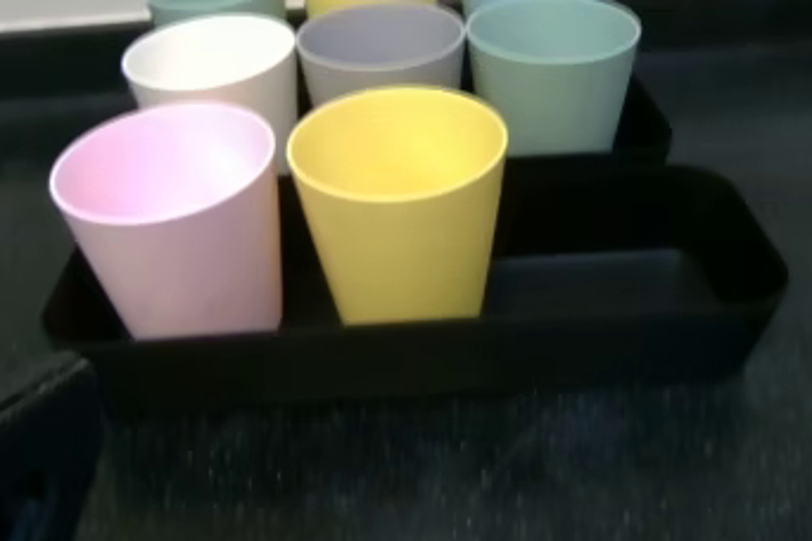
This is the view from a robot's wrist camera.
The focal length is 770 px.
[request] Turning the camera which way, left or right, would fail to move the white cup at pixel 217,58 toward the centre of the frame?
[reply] right
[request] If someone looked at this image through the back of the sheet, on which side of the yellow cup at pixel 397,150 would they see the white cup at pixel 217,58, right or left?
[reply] right
